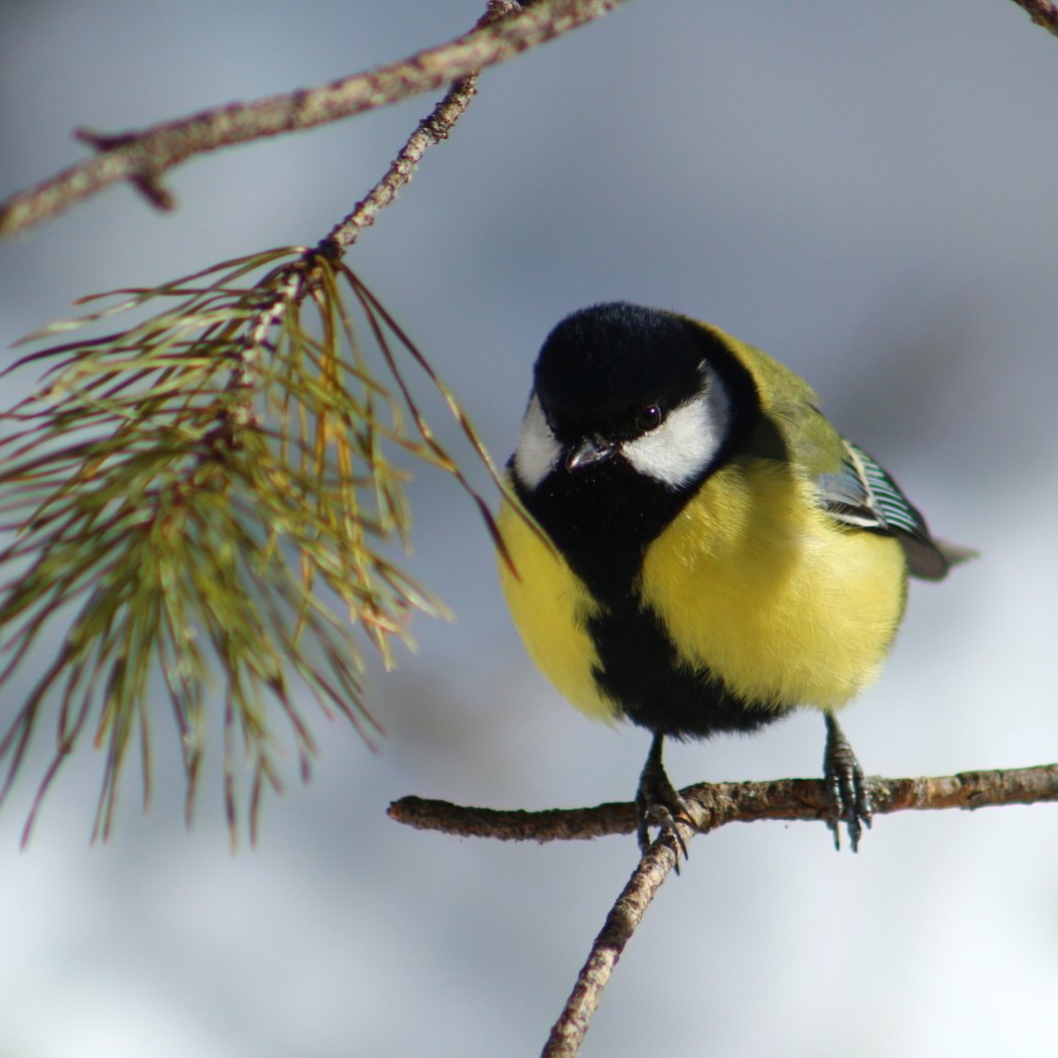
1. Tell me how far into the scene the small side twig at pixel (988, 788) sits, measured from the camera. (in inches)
Approximately 8.9 inches
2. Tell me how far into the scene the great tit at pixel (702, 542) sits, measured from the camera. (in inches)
Approximately 10.5 inches
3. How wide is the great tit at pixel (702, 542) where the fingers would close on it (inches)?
Approximately 2.4 inches
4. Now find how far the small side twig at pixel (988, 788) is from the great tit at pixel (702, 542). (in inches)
Approximately 2.4 inches
